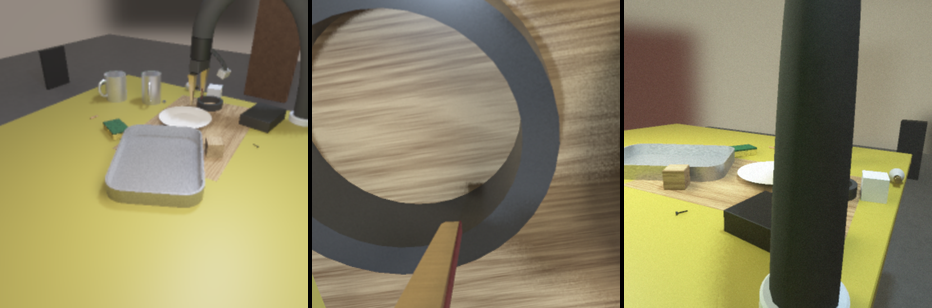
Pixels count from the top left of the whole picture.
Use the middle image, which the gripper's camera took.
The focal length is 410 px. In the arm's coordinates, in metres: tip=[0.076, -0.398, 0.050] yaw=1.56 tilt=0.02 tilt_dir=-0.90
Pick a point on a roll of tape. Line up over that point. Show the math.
Roll of tape: pixel (313, 185)
Going straight down, the gripper lands at: (557, 177)
Error right in the image ≈ -0.083 m
Error up in the image ≈ 0.007 m
Image right, in the arm's axes = (cos(yaw), sin(yaw)) = (cos(1.56), sin(1.56)) = (0.011, 1.000)
Image up, in the arm's axes = (-sin(yaw), cos(yaw)) = (-1.000, 0.011)
Move = error right × image right + error up × image up = -0.083 × (0.011, 1.000) + 0.007 × (-1.000, 0.011) = (-0.008, -0.083) m
New position = tip + move = (0.076, -0.398) + (-0.008, -0.083) = (0.068, -0.481) m
Length of the move = √((-0.008)² + (-0.083)²) = 0.083 m
Lined up already (within 0.02 m)? 0.083 ≥ 0.02, so no
